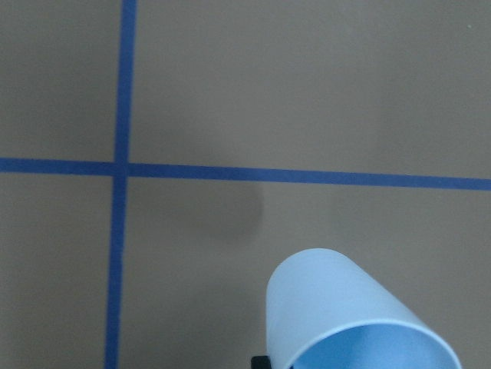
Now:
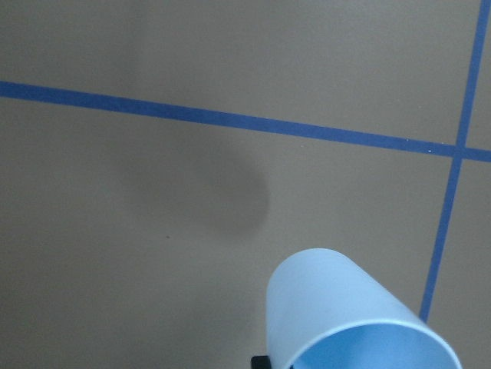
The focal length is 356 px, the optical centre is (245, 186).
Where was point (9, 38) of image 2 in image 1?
[198, 129]
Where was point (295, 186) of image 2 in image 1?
[434, 233]
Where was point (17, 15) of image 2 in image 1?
[204, 109]
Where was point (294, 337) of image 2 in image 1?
moved
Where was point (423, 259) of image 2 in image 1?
out of view
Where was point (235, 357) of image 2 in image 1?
out of view
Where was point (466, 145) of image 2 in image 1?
out of view
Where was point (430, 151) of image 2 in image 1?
out of view
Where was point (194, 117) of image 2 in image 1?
[348, 181]
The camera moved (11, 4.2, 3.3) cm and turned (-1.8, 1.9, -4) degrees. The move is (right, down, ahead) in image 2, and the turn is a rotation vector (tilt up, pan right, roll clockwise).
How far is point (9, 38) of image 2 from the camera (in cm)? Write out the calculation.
Same point in image 1: (198, 129)
Lens distortion: small
Corrected for the turn = (198, 129) rotated by (1.8, -1.9, 4) degrees = (190, 114)
Disparity in x = 190 - 9 = 181 px
Pixels from centre = 190 - 245 = -55 px
Depth = (focal length * move right - pixels from centre * move ahead) / disparity = (356 * 11 - (-55) * 3.3) / 181 = (3916 - (-181.5)) / 181 = 4097.5 / 181 = 22.6 cm
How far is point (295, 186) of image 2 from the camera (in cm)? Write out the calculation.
Same point in image 1: (434, 233)
Lens distortion: small
Corrected for the turn = (434, 233) rotated by (1.8, -1.9, 4) degrees = (415, 233)
Disparity in x = 415 - 295 = 120 px
Pixels from centre = 415 - 245 = 170 px
Depth = (focal length * move right - pixels from centre * move ahead) / disparity = (356 * 11 - 170 * 3.3) / 120 = (3916 - 561) / 120 = 3355 / 120 = 28.0 cm
